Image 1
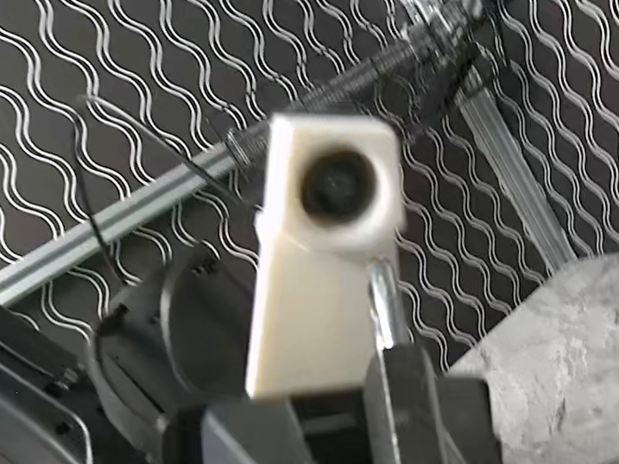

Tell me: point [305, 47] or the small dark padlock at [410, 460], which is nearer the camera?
The nearer one is the small dark padlock at [410, 460].
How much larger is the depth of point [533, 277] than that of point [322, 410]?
By about 74.3 centimetres.
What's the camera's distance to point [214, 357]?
Estimated at 23.7 centimetres.
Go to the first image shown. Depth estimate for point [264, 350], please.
It's roughly 18.0 centimetres from the lens.
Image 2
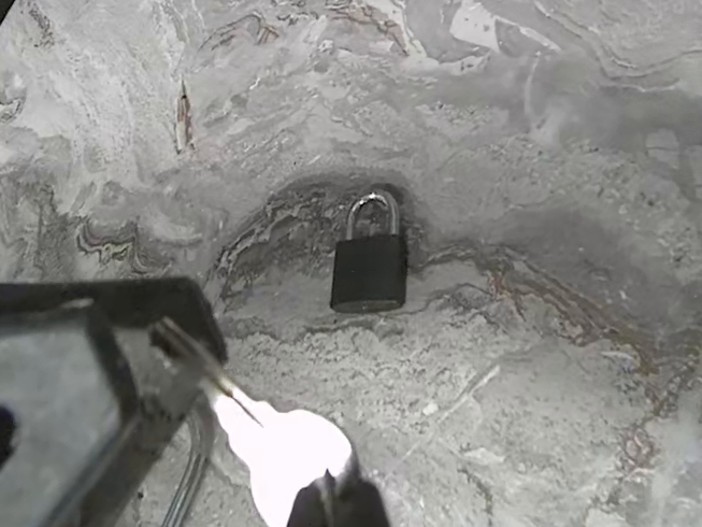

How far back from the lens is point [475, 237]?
Maybe 30.5 centimetres.
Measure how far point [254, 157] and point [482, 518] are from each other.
Roughly 20.3 centimetres in a straight line.
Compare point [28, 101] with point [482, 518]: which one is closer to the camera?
Going with point [482, 518].
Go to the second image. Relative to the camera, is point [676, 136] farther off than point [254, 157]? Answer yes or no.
no
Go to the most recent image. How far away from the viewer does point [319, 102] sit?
37.6 centimetres, roughly.
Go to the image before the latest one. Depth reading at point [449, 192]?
88.9 centimetres, roughly.
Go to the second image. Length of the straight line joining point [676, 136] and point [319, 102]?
roughly 17.8 centimetres
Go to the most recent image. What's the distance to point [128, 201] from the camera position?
Approximately 42.9 centimetres.
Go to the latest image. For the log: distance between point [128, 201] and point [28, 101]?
About 17.0 centimetres apart.
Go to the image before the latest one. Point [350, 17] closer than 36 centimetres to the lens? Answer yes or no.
no
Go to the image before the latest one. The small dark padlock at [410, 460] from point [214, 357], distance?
Roughly 15.9 centimetres in a straight line.
